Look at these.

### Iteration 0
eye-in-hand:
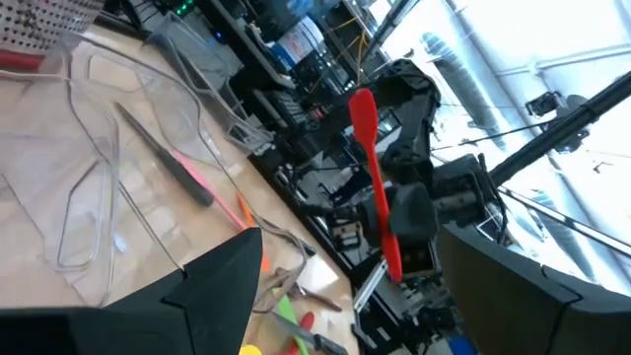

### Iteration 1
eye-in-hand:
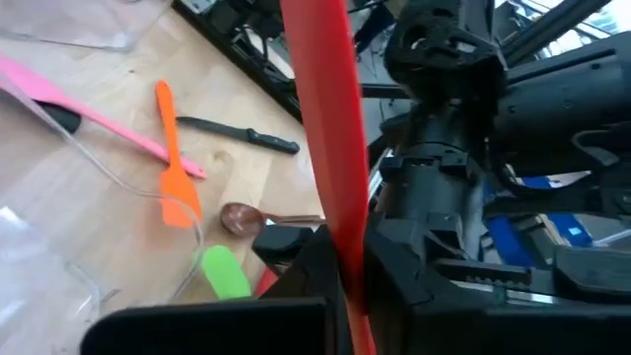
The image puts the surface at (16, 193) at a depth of 20.6 centimetres.
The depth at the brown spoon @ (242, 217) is 32.0 centimetres.
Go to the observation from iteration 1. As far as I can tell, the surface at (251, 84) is 48.3 centimetres from the camera.
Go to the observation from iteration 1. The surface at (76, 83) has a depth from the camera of 27.7 centimetres.
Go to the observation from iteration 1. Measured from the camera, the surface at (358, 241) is 8.4 centimetres away.
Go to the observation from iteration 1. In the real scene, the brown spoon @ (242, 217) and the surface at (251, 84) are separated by 24.6 centimetres, point to point.
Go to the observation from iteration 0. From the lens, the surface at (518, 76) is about 388.1 centimetres away.
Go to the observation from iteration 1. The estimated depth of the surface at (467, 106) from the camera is 19.6 centimetres.
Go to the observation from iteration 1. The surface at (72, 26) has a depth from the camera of 30.4 centimetres.
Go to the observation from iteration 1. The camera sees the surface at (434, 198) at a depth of 15.5 centimetres.
